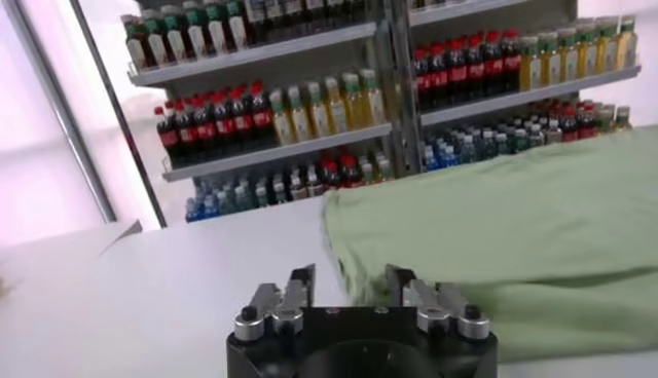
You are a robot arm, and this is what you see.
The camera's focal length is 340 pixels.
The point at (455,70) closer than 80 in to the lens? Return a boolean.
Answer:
True
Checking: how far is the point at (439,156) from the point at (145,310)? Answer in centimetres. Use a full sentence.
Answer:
In the real scene, the point at (439,156) and the point at (145,310) are separated by 125.0 cm, point to point.
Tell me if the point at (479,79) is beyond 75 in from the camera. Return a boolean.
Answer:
False
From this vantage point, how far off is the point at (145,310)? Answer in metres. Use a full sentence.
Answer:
The distance from the camera to the point at (145,310) is 0.344 m.
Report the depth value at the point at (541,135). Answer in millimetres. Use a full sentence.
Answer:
In camera coordinates, the point at (541,135) has a depth of 1349 mm.
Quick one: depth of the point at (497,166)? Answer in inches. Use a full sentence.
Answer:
The distance from the camera to the point at (497,166) is 19.4 in.
